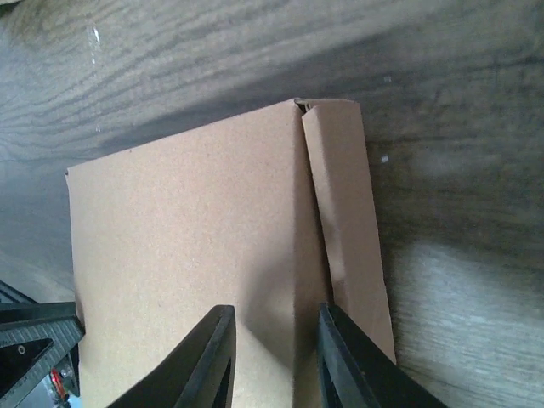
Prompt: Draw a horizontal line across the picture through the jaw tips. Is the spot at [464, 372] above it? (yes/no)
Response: No.

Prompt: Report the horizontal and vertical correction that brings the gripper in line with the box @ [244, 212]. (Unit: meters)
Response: 0.010 metres to the left and 0.023 metres up.

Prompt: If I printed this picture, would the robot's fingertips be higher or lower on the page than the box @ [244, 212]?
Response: Lower.

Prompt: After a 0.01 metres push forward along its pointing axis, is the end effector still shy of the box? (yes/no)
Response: Yes.

